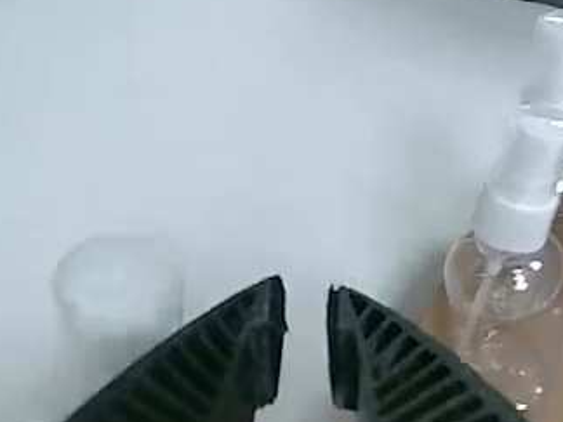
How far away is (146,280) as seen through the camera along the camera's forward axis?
407mm

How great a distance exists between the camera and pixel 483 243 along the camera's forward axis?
242mm

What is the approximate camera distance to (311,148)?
44.2cm

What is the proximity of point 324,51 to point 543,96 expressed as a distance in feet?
0.88

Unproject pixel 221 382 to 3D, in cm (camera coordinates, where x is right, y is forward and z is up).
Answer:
(-0.8, 11.0, -2.4)

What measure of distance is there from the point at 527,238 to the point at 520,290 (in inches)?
1.01

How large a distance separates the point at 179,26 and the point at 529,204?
36.4 cm

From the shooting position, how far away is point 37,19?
0.57 m

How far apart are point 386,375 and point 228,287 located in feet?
0.94

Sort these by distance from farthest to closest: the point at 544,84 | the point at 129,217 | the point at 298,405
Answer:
1. the point at 129,217
2. the point at 298,405
3. the point at 544,84

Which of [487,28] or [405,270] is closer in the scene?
[405,270]

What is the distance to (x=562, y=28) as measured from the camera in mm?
237

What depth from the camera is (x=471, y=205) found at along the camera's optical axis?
395 millimetres

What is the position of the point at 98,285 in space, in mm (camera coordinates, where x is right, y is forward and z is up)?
(-94, 411, -38)

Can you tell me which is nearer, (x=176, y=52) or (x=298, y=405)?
(x=298, y=405)

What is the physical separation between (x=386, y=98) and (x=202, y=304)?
166mm

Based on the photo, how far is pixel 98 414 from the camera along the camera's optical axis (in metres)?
0.10

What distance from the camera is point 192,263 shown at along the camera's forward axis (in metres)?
0.41

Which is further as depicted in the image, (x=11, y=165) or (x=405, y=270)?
(x=11, y=165)

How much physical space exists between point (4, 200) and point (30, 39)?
15.0 centimetres

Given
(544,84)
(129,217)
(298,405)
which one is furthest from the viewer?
(129,217)

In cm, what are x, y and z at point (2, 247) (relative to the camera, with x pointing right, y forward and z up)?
(-15.0, 43.6, -2.0)

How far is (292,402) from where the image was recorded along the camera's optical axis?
35.1cm
